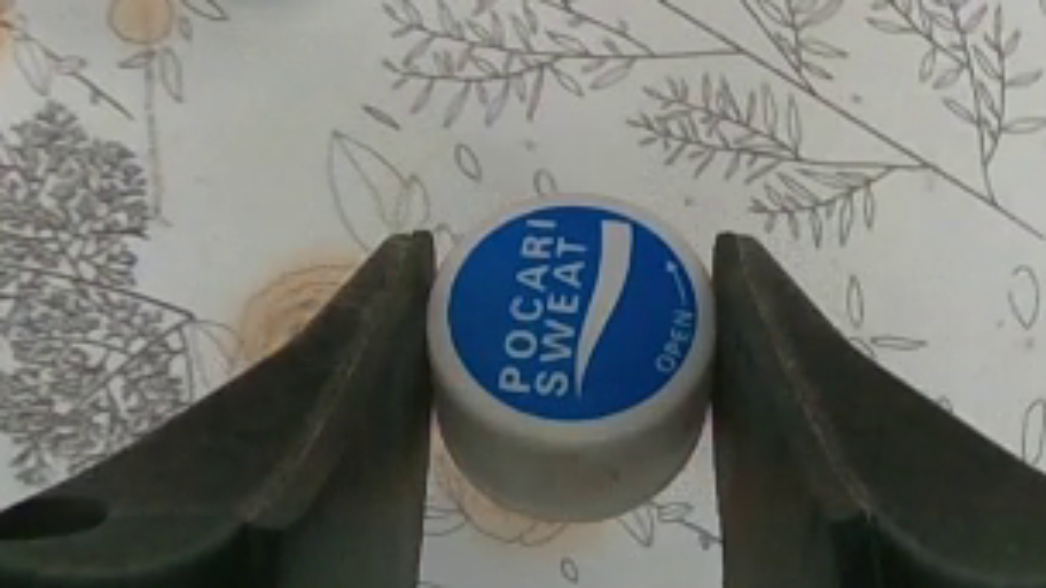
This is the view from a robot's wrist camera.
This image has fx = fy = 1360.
How wide does the cap seen at (569,314) measure? 2.6 centimetres
